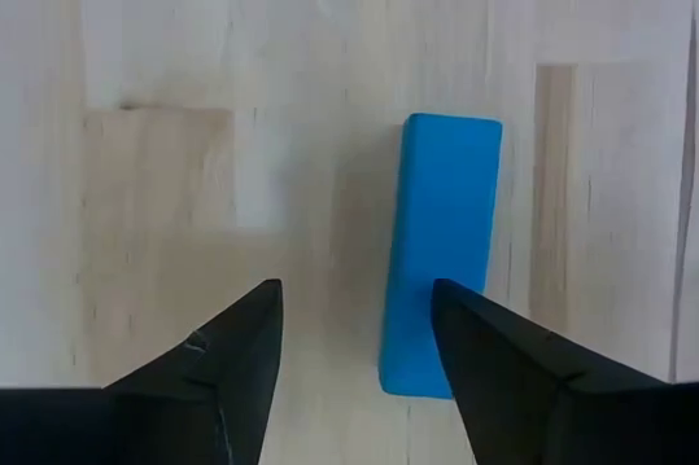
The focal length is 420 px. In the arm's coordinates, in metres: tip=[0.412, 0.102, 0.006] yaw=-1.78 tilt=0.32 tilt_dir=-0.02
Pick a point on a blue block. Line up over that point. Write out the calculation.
Blue block: pixel (440, 251)
Spot straight below the gripper: (366, 290)
Gap right in the image: about 0.018 m
Gap up in the image: about 0.013 m
Image right, in the arm's axes = (cos(yaw), sin(yaw)) = (cos(-1.78), sin(-1.78)) = (-0.208, -0.978)
Image up, in the arm's axes = (-sin(yaw), cos(yaw)) = (0.978, -0.208)
Move = gap right * image right + gap up * image up = 0.018 * (-0.208, -0.978) + 0.013 * (0.978, -0.208) = (0.009, -0.020) m
Goal = tip + move = (0.412, 0.102) + (0.009, -0.020) = (0.421, 0.082) m
Distance to move = sqrt(0.009^2 + (-0.020)^2) = 0.022 m
Lined up already (within 0.02 m)? 0.022 >= 0.02, so no
